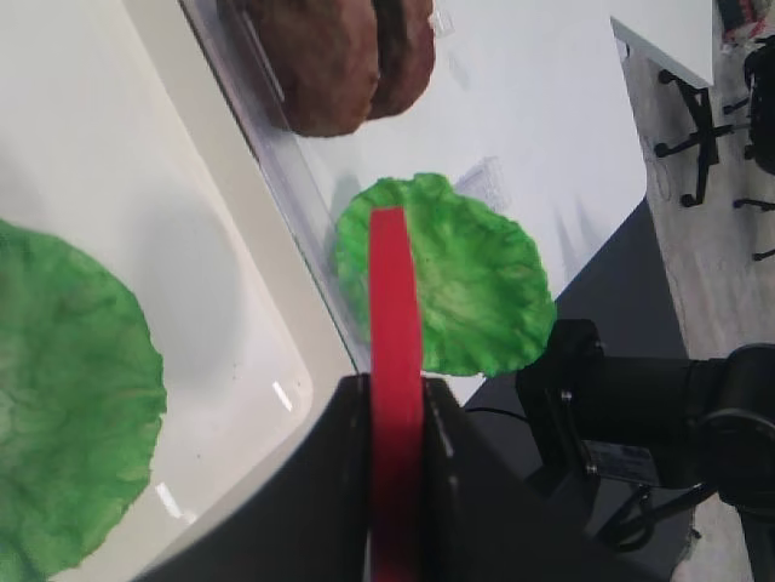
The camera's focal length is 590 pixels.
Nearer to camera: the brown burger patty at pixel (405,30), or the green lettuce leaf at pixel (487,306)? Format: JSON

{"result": "brown burger patty"}

